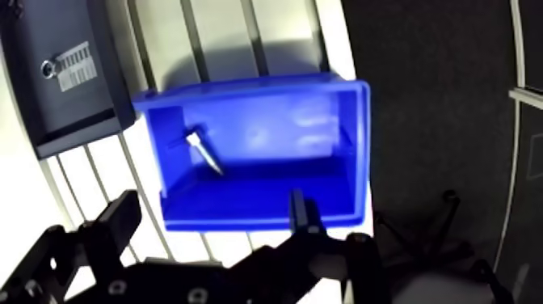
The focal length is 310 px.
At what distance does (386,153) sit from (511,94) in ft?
2.28

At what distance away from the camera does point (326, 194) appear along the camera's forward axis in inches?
9.66

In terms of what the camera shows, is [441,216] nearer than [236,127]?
No

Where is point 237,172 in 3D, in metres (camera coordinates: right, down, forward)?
(-0.028, 0.011, 0.282)

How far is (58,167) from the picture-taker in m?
0.30

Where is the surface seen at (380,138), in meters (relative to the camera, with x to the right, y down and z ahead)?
(0.445, -0.086, 1.178)

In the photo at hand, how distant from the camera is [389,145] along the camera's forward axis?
3.890ft

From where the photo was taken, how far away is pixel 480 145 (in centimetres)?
116.9

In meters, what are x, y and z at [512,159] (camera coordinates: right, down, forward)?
(1.210, -0.003, 1.182)

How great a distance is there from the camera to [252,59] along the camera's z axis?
245 mm

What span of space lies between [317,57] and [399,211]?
122.9cm

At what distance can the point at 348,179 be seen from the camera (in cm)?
23.8

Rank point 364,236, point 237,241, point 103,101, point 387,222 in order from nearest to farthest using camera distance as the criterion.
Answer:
point 364,236
point 103,101
point 237,241
point 387,222

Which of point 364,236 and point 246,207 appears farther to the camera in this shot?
point 246,207

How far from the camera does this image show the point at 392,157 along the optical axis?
3.954ft

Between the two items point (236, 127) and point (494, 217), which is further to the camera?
point (494, 217)

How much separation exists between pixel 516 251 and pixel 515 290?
17.85 inches

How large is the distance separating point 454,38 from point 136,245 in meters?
1.27

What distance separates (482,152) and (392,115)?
0.52 meters

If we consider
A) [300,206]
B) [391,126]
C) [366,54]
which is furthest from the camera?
[391,126]

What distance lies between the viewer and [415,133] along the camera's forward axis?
3.820ft

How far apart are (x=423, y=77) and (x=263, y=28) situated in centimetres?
106.5

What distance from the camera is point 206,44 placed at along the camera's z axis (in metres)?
0.24
